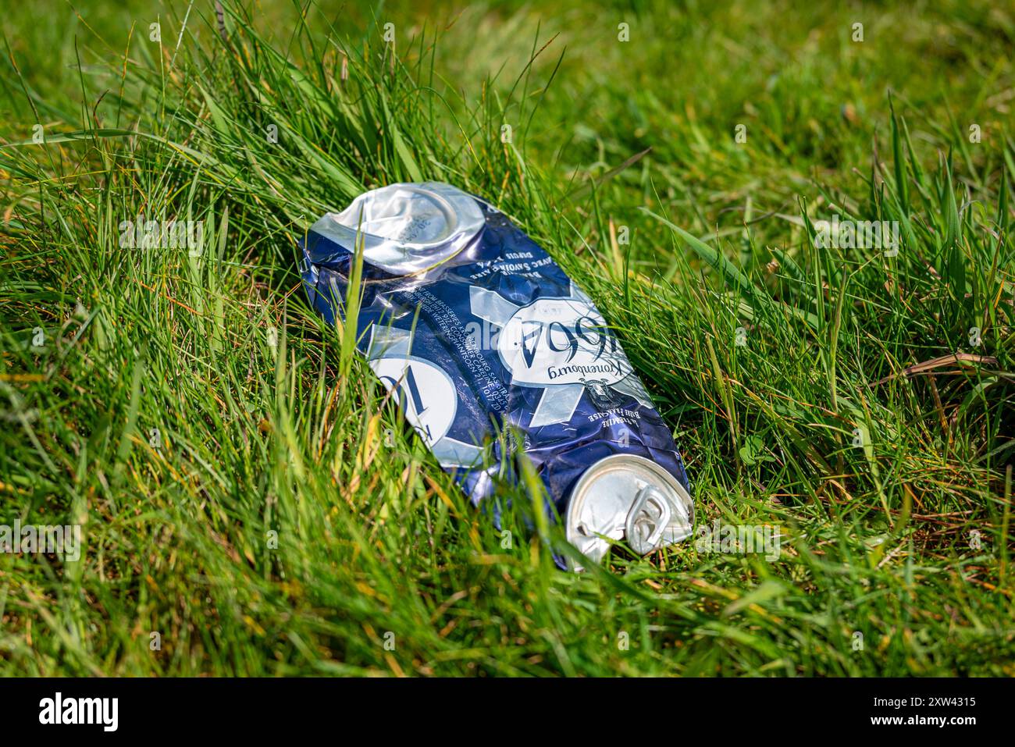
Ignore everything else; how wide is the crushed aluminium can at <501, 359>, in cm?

Approximately 7.5 cm

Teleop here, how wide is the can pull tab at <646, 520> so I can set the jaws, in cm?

Approximately 1.3 cm

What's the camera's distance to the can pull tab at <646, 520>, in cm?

Approximately 31.1 cm

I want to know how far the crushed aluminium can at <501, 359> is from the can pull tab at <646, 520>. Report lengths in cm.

Approximately 7.3 cm

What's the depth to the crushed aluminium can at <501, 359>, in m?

Approximately 0.334 m

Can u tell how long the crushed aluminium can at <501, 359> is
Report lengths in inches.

Approximately 6.3 in

